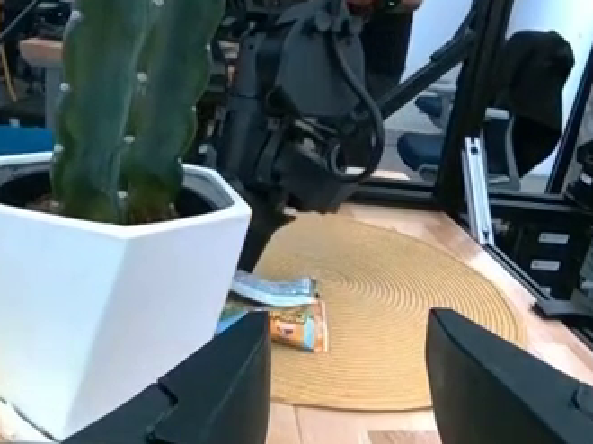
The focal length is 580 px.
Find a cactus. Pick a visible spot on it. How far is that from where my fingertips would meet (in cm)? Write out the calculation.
Where the fingertips would meet: pixel (354, 338), depth: about 11.0 cm
Cactus: pixel (146, 15), depth: about 25.4 cm
Forward = object depth - fingertip depth = 25.4 - 11.0 = 14.4 cm
Right of the fingertips: about -7.8 cm
Down from the fingertips: about -11.6 cm
Distance = sqrt(forward^2 + right^2 + down^2) = sqrt(14.4^2 + (-7.8)^2 + (-11.6)^2) = 20.1 cm
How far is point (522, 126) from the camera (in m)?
2.639
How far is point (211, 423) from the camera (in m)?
0.065
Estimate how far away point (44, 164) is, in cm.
32.2
